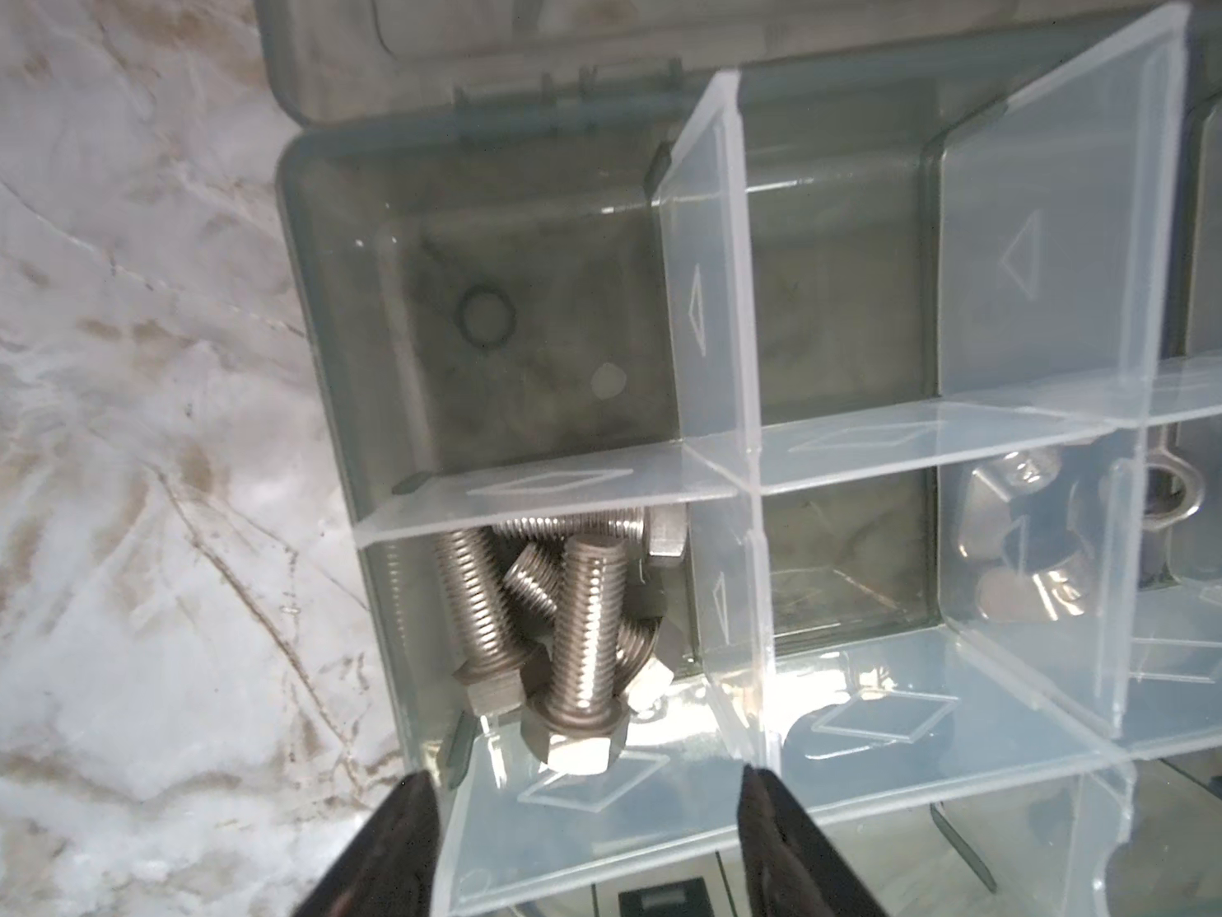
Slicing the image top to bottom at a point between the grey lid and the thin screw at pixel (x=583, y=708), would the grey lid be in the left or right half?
left

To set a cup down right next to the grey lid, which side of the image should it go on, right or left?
left

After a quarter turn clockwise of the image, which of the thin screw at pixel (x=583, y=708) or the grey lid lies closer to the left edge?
the thin screw

